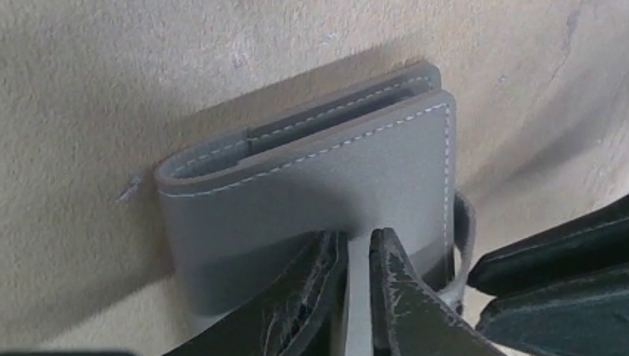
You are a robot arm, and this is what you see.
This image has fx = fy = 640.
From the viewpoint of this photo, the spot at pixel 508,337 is 0.167 m away.
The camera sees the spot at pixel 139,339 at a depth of 0.153 m.
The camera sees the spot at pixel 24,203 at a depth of 0.124 m.
